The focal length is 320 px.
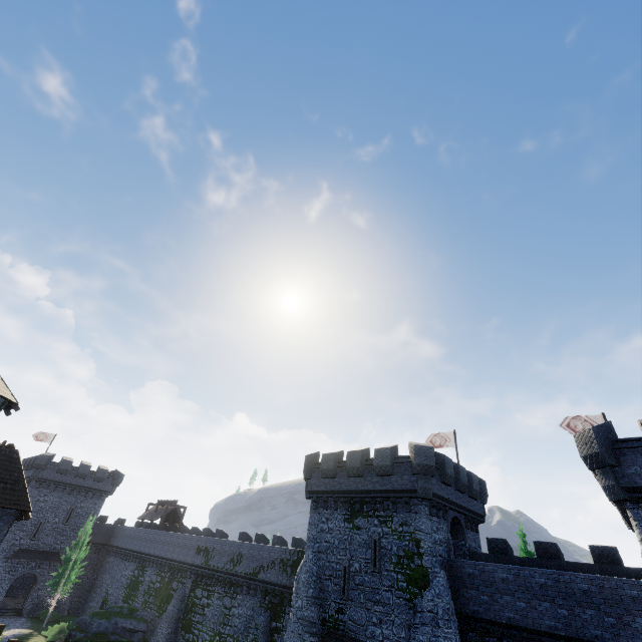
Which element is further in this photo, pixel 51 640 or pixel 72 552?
pixel 72 552

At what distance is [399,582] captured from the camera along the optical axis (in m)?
19.2

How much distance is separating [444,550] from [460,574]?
1.40m

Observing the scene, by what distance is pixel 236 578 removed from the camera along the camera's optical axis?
30.4 meters

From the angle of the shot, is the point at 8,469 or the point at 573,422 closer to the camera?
the point at 8,469

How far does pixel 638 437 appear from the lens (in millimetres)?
15414

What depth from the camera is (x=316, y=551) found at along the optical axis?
2362cm

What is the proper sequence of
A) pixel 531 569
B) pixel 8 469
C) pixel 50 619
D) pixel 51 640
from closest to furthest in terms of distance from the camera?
pixel 531 569 → pixel 8 469 → pixel 51 640 → pixel 50 619

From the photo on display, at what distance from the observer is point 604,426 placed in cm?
1636

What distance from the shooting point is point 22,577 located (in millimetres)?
45562

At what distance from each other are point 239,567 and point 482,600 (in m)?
22.3

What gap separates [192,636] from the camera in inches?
1210

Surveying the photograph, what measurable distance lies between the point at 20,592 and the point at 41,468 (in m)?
18.1

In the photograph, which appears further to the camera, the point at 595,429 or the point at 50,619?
the point at 50,619

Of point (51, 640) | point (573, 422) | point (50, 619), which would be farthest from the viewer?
point (50, 619)

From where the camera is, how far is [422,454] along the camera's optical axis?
21.5m

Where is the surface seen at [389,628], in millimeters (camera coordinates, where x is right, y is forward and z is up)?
(3920, 18312, -17540)

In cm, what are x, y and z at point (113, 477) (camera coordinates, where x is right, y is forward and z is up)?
(-3241, 5022, -2456)

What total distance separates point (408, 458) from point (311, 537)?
9.98 m

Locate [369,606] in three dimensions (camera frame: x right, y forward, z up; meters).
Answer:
(2.96, 19.53, -17.36)

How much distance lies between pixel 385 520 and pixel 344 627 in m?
6.50

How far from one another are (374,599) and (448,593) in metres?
4.47

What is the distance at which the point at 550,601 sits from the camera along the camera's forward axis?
659 inches
